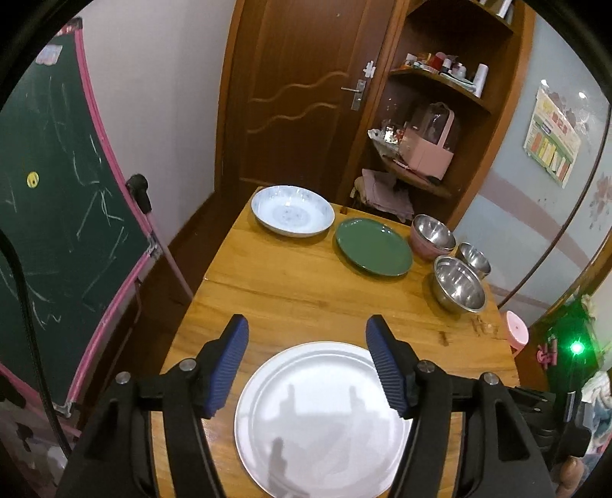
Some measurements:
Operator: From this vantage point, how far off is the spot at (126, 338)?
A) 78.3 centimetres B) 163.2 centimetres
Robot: A
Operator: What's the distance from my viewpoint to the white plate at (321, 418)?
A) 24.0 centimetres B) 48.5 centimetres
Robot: A
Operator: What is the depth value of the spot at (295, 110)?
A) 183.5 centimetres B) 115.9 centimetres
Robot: B
